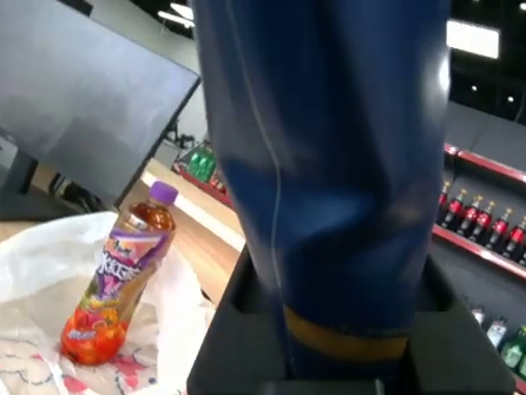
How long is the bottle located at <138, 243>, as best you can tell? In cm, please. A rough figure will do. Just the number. 22
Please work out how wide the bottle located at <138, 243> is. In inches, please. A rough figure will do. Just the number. 2
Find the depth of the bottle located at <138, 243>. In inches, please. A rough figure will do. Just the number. 16
